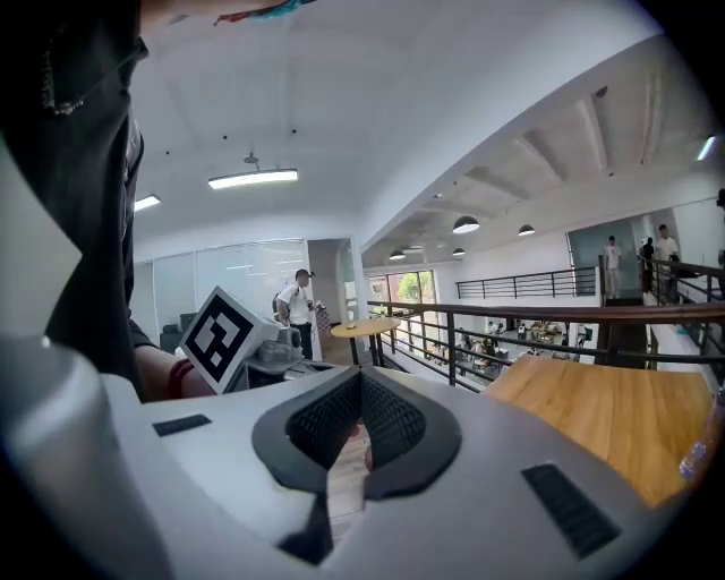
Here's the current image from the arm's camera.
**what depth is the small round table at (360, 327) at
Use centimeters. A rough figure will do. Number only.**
221

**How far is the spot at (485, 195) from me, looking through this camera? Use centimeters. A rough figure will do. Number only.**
402

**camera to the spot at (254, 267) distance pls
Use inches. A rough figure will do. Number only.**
112

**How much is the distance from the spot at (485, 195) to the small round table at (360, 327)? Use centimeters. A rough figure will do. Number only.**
514

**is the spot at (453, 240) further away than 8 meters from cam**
No

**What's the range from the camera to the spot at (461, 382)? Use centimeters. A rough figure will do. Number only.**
139

